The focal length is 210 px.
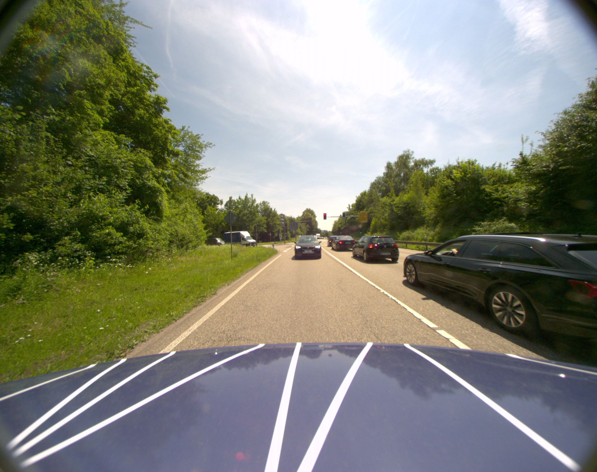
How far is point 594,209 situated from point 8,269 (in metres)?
23.1

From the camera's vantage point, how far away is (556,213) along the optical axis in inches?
454

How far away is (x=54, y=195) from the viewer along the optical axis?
20.5 feet

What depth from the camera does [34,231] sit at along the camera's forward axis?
5715 millimetres

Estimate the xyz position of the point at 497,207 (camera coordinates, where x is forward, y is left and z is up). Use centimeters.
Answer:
(1617, -1527, 235)

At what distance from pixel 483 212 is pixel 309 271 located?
55.9ft

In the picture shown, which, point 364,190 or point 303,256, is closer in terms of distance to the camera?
point 303,256

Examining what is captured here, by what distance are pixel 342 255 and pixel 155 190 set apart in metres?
13.2

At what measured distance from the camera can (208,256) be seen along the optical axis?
1422 cm

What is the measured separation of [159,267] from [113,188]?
147 inches

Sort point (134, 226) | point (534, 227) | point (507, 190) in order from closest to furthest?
point (134, 226) < point (534, 227) < point (507, 190)

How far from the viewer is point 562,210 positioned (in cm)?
1174

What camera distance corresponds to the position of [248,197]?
65.6 metres

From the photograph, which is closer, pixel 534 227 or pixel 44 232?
pixel 44 232

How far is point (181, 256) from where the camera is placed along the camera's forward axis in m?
12.6

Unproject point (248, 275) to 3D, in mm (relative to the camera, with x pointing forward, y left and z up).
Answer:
(9036, 2187, -1583)

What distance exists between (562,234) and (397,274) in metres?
10.4

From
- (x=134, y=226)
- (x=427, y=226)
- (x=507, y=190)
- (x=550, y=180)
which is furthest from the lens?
(x=427, y=226)

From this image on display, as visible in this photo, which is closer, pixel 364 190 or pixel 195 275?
pixel 195 275

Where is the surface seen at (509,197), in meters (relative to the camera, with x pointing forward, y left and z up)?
(15.14, -15.16, 2.97)

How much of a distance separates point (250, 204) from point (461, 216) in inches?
2320

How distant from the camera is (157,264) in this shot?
30.8ft

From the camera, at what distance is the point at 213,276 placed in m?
8.76
